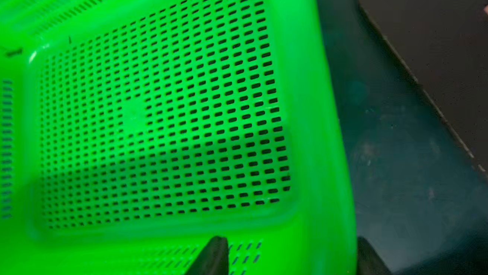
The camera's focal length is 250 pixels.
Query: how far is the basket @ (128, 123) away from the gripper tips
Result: 8 inches.
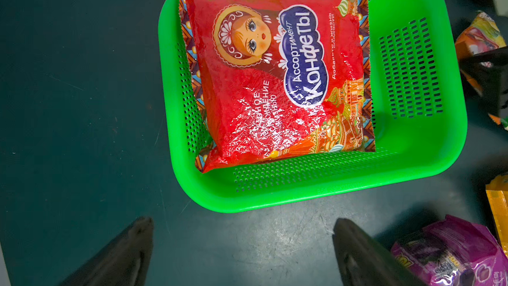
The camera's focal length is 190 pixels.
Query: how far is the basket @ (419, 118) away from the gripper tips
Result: 13 inches.
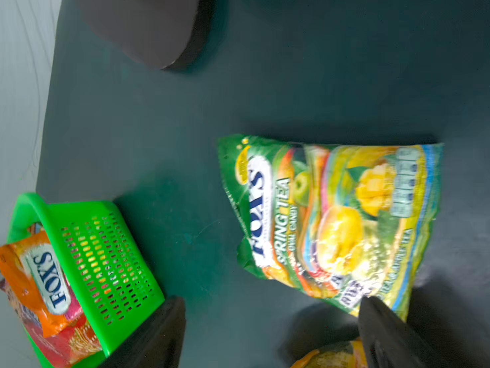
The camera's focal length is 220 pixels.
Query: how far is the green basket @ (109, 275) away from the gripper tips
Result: 12 inches.
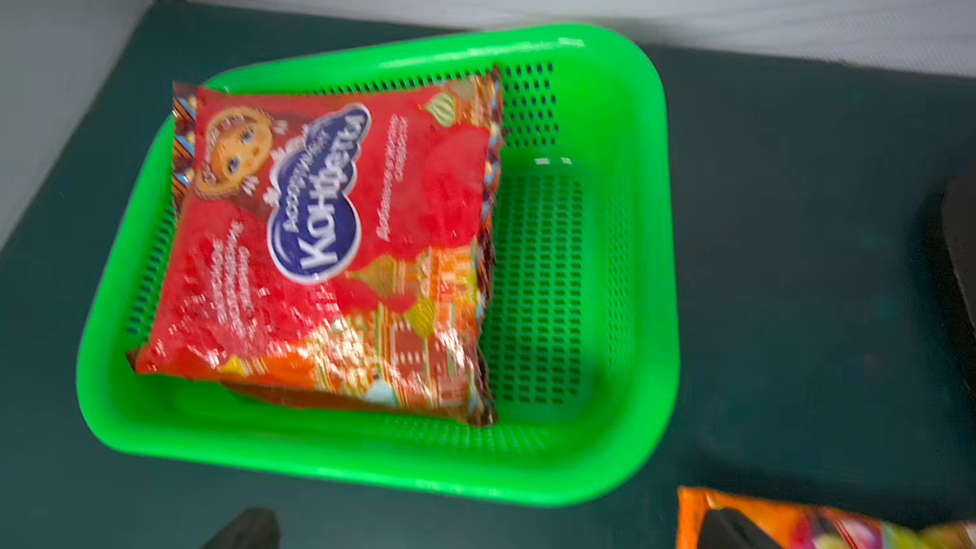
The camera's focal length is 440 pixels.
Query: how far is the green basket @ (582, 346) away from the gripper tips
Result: 9 inches.
